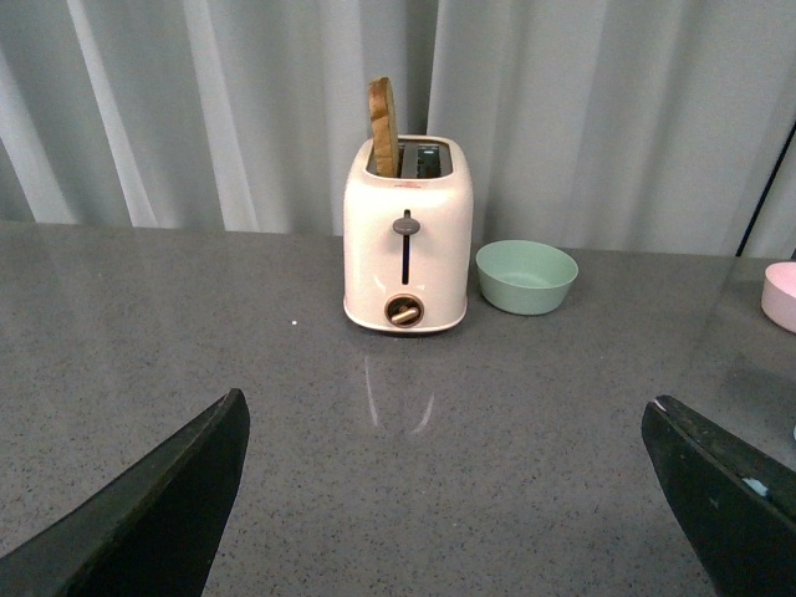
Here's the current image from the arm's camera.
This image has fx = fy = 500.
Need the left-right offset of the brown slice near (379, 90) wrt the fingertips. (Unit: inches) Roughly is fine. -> left 1 in
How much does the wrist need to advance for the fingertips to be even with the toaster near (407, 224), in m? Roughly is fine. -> 0.34 m
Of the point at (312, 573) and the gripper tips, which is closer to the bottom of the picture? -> the point at (312, 573)
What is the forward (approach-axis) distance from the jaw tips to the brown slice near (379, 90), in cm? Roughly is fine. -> 45 cm
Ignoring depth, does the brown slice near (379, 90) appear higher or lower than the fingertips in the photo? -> higher
